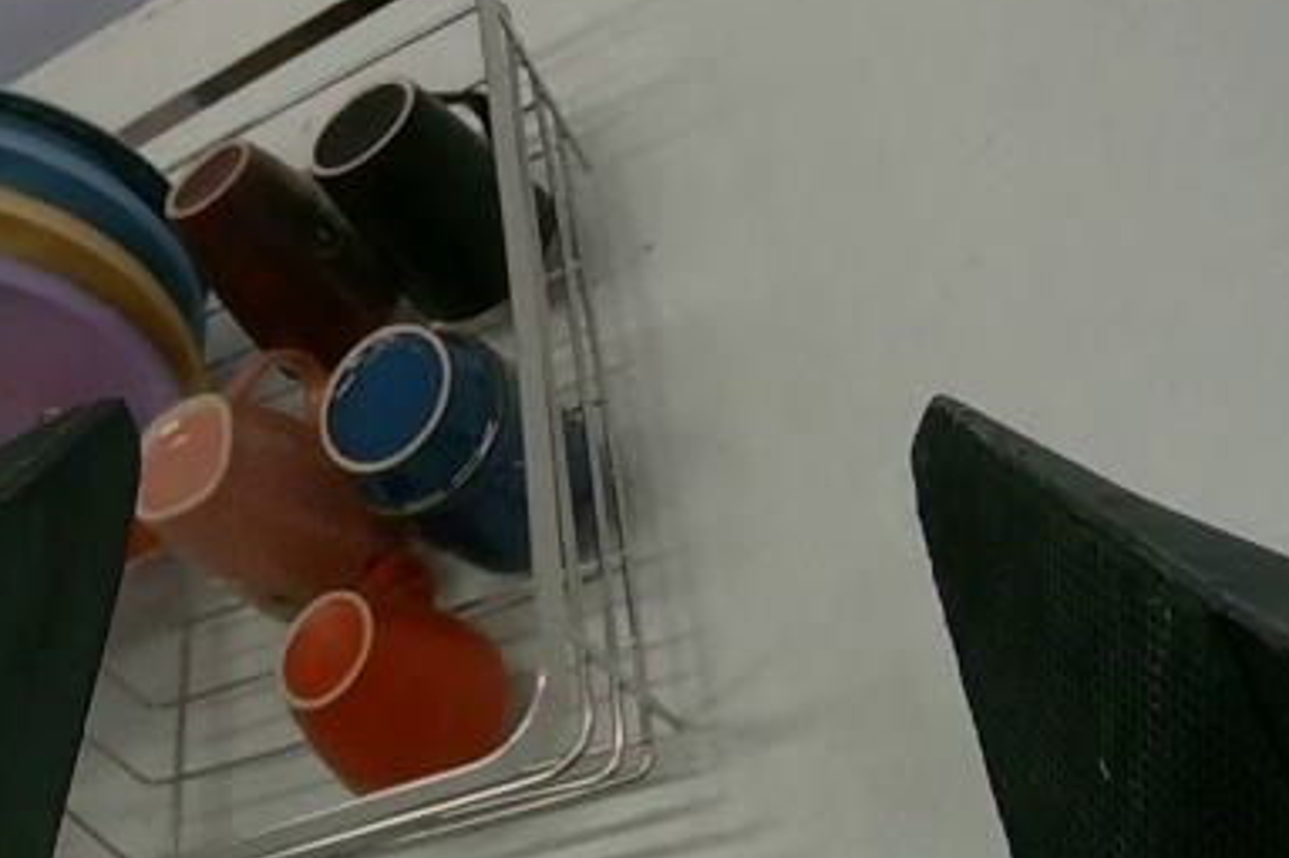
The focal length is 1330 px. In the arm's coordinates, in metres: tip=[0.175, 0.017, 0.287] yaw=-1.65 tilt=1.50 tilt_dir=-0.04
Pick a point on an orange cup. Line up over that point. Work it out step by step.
Orange cup: at (392, 688)
Going straight down, the gripper lands at: (1107, 829)
Error right in the image ≈ -0.178 m
Error up in the image ≈ 0.047 m
Image right, in the arm's axes = (cos(yaw), sin(yaw)) = (cos(-1.65), sin(-1.65)) = (-0.079, -0.997)
Image up, in the arm's axes = (-sin(yaw), cos(yaw)) = (0.997, -0.079)
Move = error right × image right + error up × image up = -0.178 × (-0.079, -0.997) + 0.047 × (0.997, -0.079) = (0.061, 0.174) m
Target = tip + move = (0.175, 0.017) + (0.061, 0.174) = (0.236, 0.191) m
Length of the move = √(0.061² + 0.174²) = 0.184 m
Lined up to begin with (within 0.02 m)? 0.184 ≥ 0.02, so no
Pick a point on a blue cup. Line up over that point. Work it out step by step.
Blue cup: at (422, 405)
Going straight down, the gripper lands at: (1107, 829)
Error right in the image ≈ -0.147 m
Error up in the image ≈ 0.120 m
Image right, in the arm's axes = (cos(yaw), sin(yaw)) = (cos(-1.65), sin(-1.65)) = (-0.079, -0.997)
Image up, in the arm's axes = (-sin(yaw), cos(yaw)) = (0.997, -0.079)
Move = error right × image right + error up × image up = -0.147 × (-0.079, -0.997) + 0.120 × (0.997, -0.079) = (0.131, 0.137) m
Target = tip + move = (0.175, 0.017) + (0.131, 0.137) = (0.306, 0.154) m
Length of the move = √(0.131² + 0.137²) = 0.190 m
Lined up to begin with (within 0.02 m)? 0.190 ≥ 0.02, so no
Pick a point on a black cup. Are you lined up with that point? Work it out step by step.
Black cup: at (402, 166)
Going straight down, the gripper lands at: (1107, 829)
Error right in the image ≈ -0.164 m
Error up in the image ≈ 0.221 m
Image right, in the arm's axes = (cos(yaw), sin(yaw)) = (cos(-1.65), sin(-1.65)) = (-0.079, -0.997)
Image up, in the arm's axes = (-sin(yaw), cos(yaw)) = (0.997, -0.079)
Move = error right × image right + error up × image up = -0.164 × (-0.079, -0.997) + 0.221 × (0.997, -0.079) = (0.233, 0.146) m
Target = tip + move = (0.175, 0.017) + (0.233, 0.146) = (0.408, 0.163) m
Length of the move = √(0.233² + 0.146²) = 0.275 m
Lined up (within 0.02 m)? 0.275 ≥ 0.02, so no
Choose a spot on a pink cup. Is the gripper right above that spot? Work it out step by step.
Pink cup: at (244, 489)
Going straight down, the gripper lands at: (1107, 829)
Error right in the image ≈ -0.216 m
Error up in the image ≈ 0.108 m
Image right, in the arm's axes = (cos(yaw), sin(yaw)) = (cos(-1.65), sin(-1.65)) = (-0.079, -0.997)
Image up, in the arm's axes = (-sin(yaw), cos(yaw)) = (0.997, -0.079)
Move = error right × image right + error up × image up = -0.216 × (-0.079, -0.997) + 0.108 × (0.997, -0.079) = (0.125, 0.207) m
Target = tip + move = (0.175, 0.017) + (0.125, 0.207) = (0.300, 0.224) m
Length of the move = √(0.125² + 0.207²) = 0.242 m
Lined up (within 0.02 m)? 0.242 ≥ 0.02, so no
